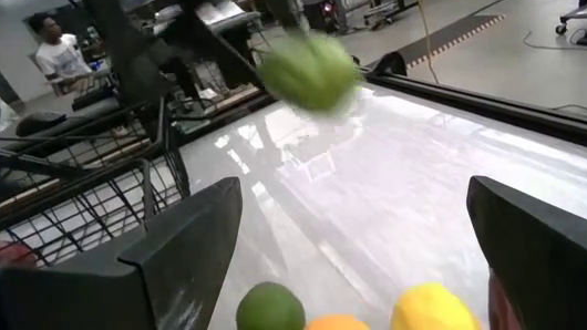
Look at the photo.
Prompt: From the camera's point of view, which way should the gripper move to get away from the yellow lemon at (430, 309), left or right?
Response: Left.

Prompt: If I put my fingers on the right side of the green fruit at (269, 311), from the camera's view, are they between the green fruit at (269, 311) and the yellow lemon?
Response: Yes.

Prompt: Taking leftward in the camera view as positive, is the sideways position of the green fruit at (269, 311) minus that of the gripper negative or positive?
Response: Positive.

